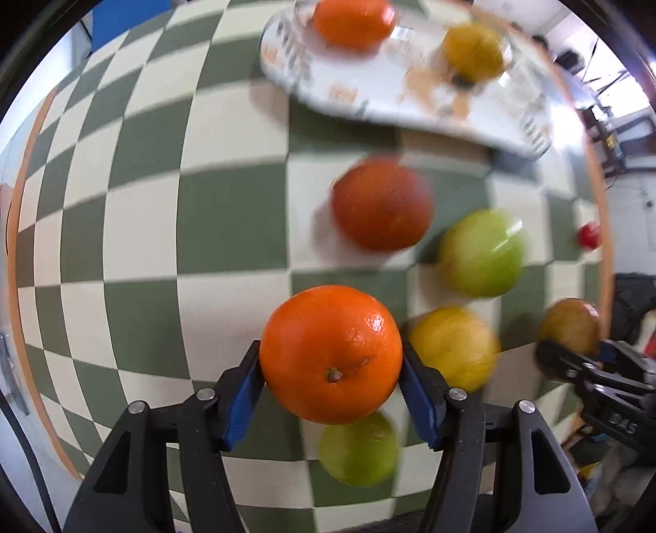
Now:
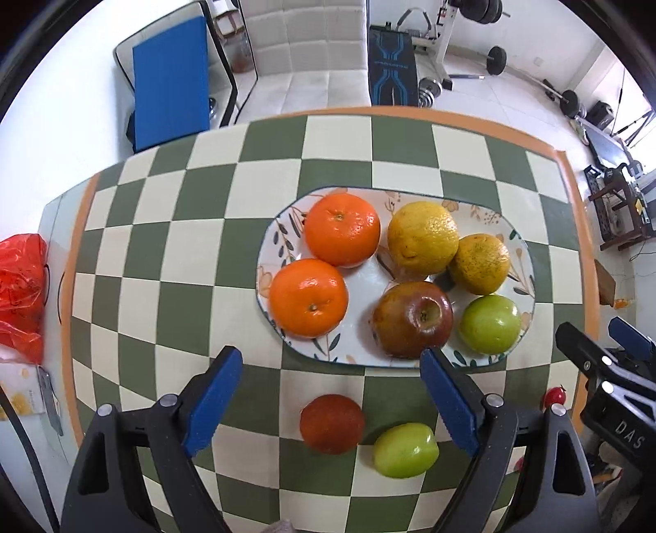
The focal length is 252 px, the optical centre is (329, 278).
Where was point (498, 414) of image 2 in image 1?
on the gripper
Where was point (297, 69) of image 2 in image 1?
out of view
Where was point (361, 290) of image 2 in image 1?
[383, 74]
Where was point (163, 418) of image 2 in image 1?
on the gripper
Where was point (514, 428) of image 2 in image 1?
on the gripper
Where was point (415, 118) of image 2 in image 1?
out of view
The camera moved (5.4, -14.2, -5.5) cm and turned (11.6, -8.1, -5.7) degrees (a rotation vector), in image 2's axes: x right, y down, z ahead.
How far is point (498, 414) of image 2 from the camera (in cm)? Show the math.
In image 1: it moves with the camera, so can't triangulate
Depth by eye ≈ 6.1 cm
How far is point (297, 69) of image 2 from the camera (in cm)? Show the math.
In image 1: out of view, so can't triangulate
Depth by eye ≈ 67.3 cm
